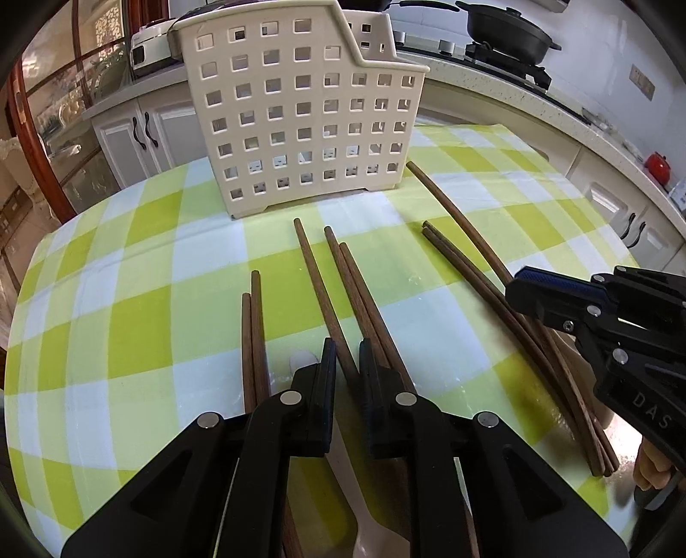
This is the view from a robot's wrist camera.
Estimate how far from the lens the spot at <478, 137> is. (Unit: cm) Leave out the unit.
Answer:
30.6
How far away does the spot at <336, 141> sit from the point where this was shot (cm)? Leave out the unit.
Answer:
15.6
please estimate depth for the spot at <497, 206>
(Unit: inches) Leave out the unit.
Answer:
8.3
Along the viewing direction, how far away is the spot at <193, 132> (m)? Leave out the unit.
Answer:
0.532
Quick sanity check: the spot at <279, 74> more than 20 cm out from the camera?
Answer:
no
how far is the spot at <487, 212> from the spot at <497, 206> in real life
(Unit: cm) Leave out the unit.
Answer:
2.1
